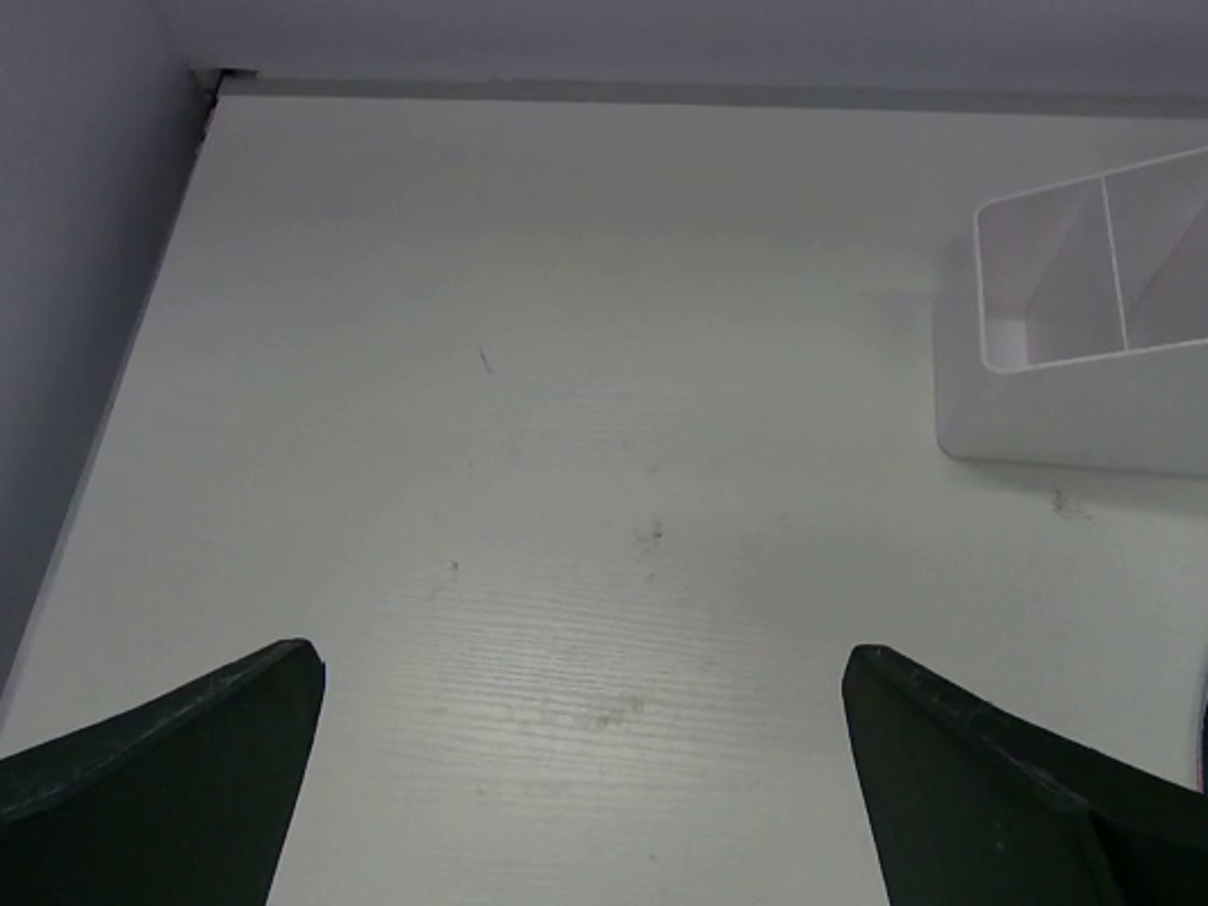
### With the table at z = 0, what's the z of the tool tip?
The tool tip's height over the table is 23.5 cm.

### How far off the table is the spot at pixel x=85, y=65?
Relative to the table, the height of the spot at pixel x=85, y=65 is 6.6 cm.

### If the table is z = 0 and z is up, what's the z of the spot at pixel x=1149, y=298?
Measured up from the table, the spot at pixel x=1149, y=298 is at 5.4 cm.

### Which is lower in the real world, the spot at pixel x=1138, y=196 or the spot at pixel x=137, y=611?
The one that's lower is the spot at pixel x=137, y=611.

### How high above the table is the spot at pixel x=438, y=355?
Relative to the table, the height of the spot at pixel x=438, y=355 is 0.0 cm.

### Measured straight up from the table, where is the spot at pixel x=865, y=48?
Measured up from the table, the spot at pixel x=865, y=48 is at 1.9 cm.

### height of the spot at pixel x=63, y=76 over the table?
The spot at pixel x=63, y=76 is 7.4 cm above the table.

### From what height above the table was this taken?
The camera is 37.8 cm above the table.

